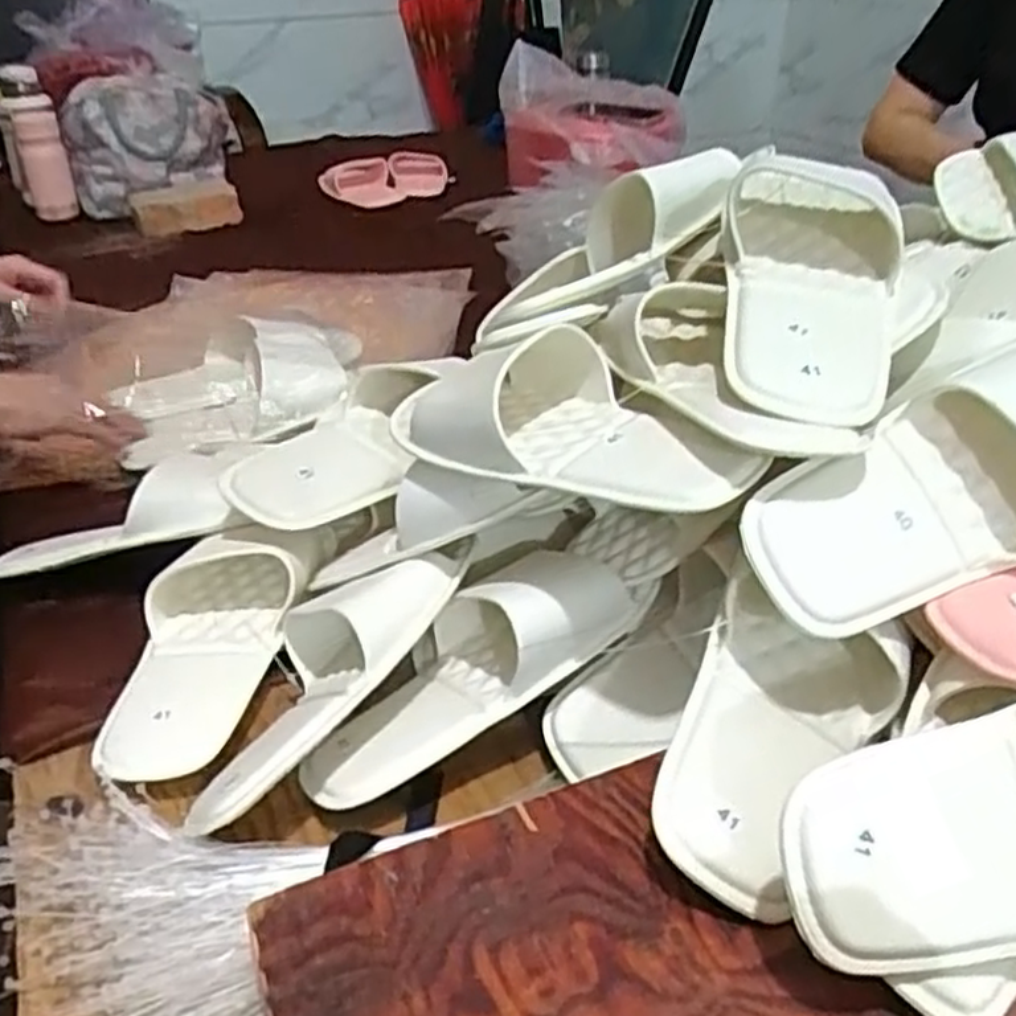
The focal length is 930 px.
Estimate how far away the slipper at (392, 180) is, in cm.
164.9
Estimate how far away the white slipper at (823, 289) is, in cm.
49.2
